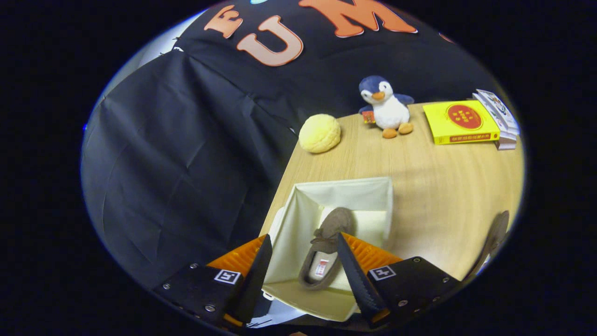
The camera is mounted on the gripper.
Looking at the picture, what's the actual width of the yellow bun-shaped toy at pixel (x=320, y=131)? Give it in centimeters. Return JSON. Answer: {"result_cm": 14.2}
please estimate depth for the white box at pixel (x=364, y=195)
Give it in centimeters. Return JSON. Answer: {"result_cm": 25.7}
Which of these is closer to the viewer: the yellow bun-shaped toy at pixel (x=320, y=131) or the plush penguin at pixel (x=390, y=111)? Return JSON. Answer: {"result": "plush penguin"}
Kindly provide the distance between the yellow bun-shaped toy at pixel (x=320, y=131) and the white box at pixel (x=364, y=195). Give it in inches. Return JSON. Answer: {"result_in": 12.1}
